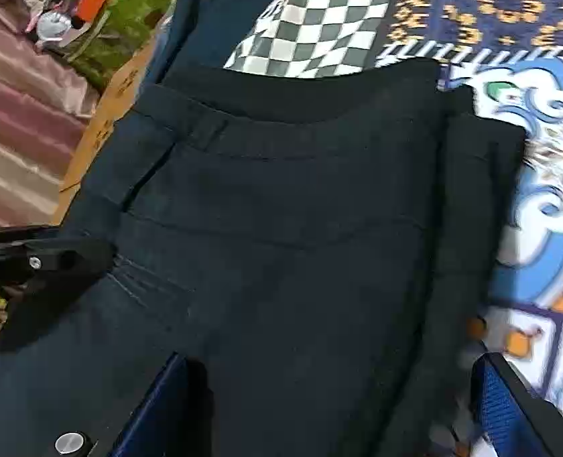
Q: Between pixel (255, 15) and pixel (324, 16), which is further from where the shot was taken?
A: Pixel (255, 15)
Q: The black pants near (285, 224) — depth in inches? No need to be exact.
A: About 6 inches
